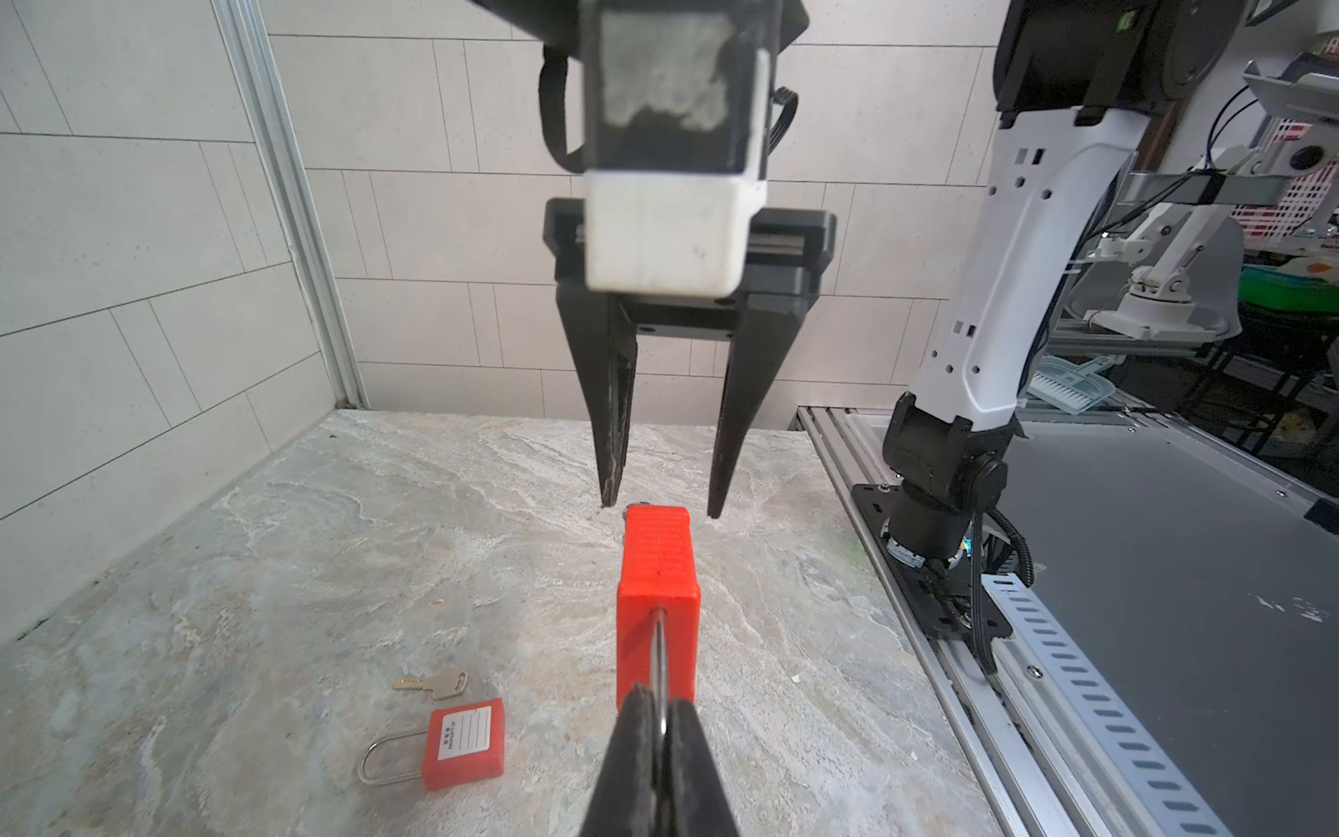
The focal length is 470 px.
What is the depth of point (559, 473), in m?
0.584
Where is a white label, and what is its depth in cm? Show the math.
Pixel: (467, 727)
Opposite edges: (440, 738), (490, 727)
Span in pixels = √((490 - 440)² + (738 - 727)²) = 51 px
True span ≈ 3.1 cm
Distance from the camera = focal length · true span / span in pixels = 470 · 3.1 / 51 = 28.6 cm
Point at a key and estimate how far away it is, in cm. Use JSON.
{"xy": [448, 681], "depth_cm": 35.0}
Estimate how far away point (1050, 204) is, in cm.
29.6
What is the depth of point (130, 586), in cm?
42.1
